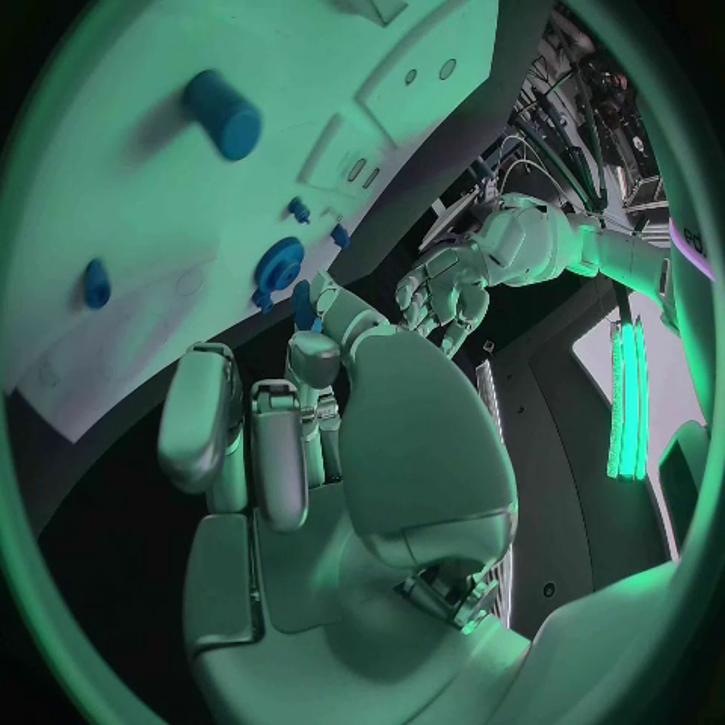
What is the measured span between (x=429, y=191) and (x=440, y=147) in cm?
18.4

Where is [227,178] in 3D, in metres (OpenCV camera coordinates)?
(-0.073, -0.084, 0.084)

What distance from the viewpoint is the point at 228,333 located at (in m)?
0.236

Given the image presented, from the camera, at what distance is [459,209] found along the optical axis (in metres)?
1.218

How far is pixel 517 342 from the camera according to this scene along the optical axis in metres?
2.230

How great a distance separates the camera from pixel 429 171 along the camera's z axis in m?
0.309

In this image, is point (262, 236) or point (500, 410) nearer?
point (262, 236)

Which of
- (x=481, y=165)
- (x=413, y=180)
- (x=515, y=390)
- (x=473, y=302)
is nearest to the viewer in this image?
(x=473, y=302)

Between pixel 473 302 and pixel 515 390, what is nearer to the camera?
pixel 473 302

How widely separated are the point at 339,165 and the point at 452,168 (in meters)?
0.416

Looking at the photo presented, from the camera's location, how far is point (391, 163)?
19.9cm

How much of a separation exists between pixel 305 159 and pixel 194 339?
0.173m

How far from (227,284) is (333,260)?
21.1cm

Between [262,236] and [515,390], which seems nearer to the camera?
[262,236]

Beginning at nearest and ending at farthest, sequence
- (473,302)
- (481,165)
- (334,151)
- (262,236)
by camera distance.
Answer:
(334,151), (262,236), (473,302), (481,165)

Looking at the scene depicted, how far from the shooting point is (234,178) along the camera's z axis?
0.089m

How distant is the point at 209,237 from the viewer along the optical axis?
106mm

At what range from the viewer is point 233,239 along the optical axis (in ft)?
0.419

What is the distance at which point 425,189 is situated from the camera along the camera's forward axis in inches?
15.07

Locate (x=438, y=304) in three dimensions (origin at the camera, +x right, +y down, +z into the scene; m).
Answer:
(0.101, -0.057, 0.235)

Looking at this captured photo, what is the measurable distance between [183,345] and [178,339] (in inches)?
0.55

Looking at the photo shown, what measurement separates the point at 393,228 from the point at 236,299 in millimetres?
424

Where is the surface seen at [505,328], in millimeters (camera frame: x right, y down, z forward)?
(2010, -365, 2307)
